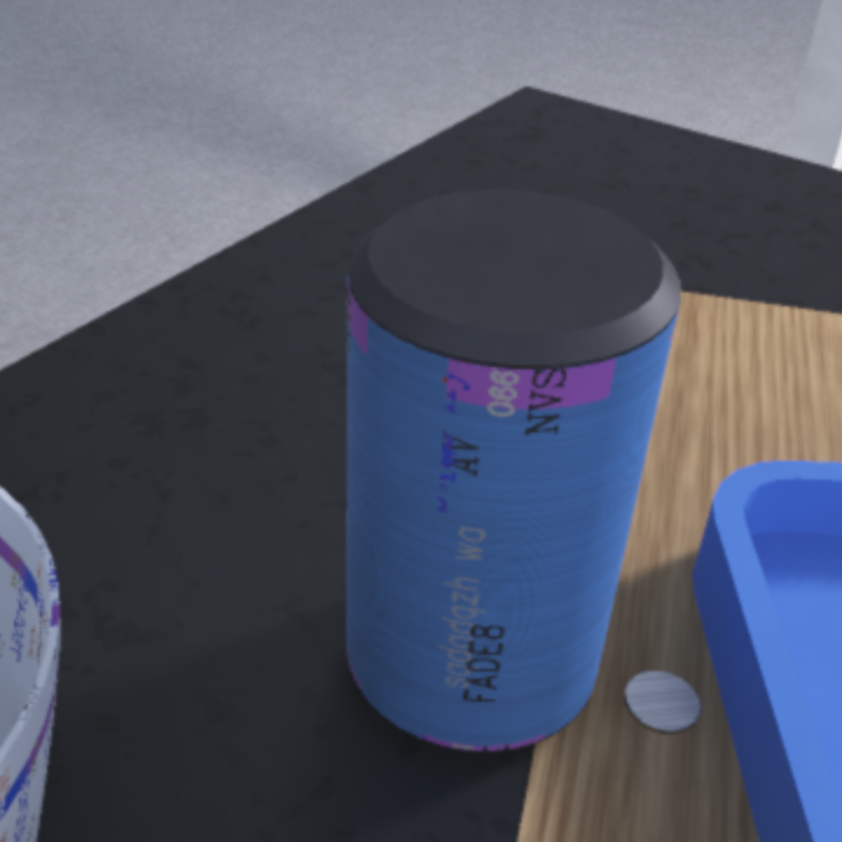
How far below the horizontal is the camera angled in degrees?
~38°
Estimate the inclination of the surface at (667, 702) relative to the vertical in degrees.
~90°
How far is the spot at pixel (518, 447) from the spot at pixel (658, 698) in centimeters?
~11 cm
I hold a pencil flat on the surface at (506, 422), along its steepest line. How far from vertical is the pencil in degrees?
~0°
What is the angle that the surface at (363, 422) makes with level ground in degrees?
~90°
